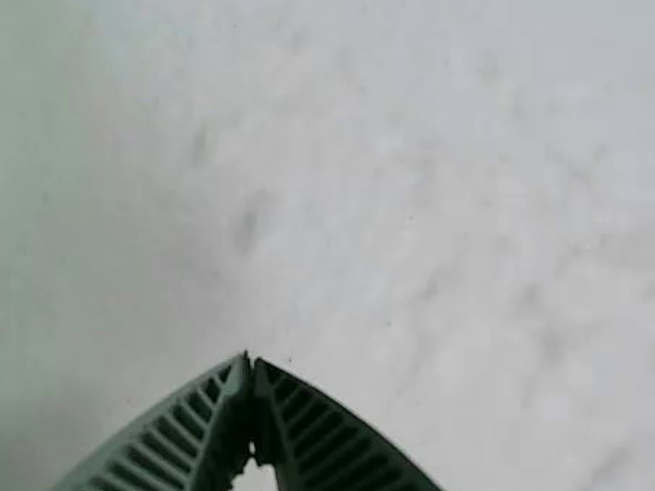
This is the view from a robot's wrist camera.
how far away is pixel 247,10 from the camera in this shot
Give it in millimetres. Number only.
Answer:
165
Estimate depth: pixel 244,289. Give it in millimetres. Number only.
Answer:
157
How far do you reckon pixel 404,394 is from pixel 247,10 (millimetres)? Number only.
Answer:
101
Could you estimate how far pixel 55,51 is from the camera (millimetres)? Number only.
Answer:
161
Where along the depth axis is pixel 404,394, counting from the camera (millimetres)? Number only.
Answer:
156
